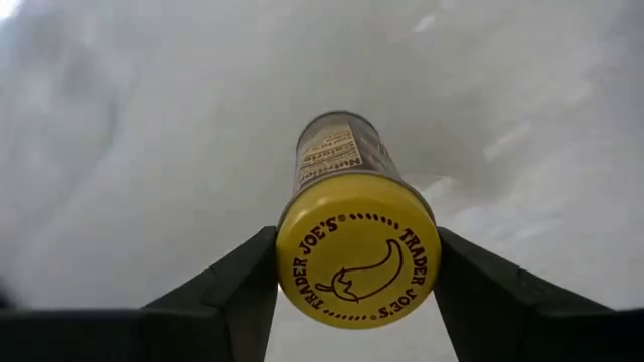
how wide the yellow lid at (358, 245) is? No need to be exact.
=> Approx. 2 inches.
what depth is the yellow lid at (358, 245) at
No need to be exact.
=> Approx. 4 inches.
